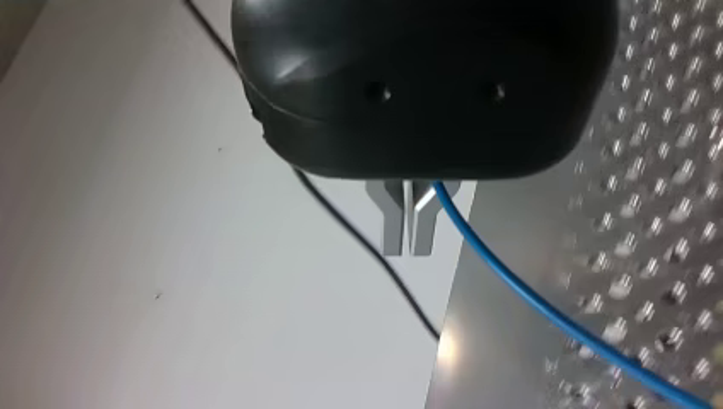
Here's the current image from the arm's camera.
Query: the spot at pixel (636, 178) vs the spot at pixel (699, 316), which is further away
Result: The spot at pixel (636, 178).
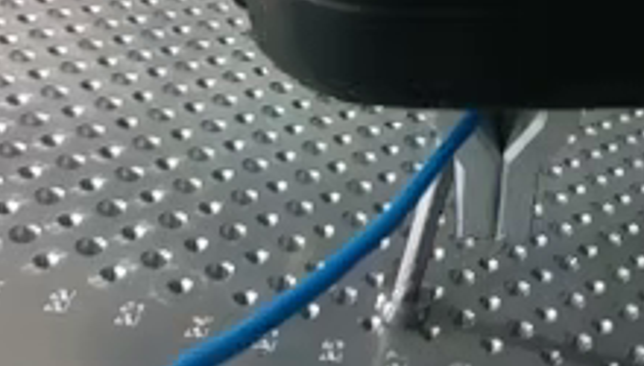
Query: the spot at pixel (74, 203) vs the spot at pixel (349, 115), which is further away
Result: The spot at pixel (349, 115).
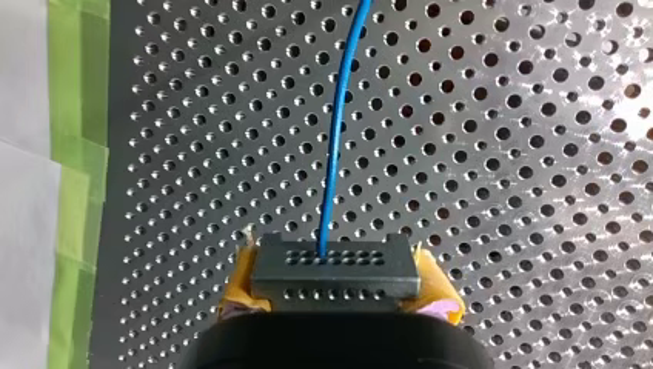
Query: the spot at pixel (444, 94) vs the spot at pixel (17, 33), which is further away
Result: The spot at pixel (17, 33).
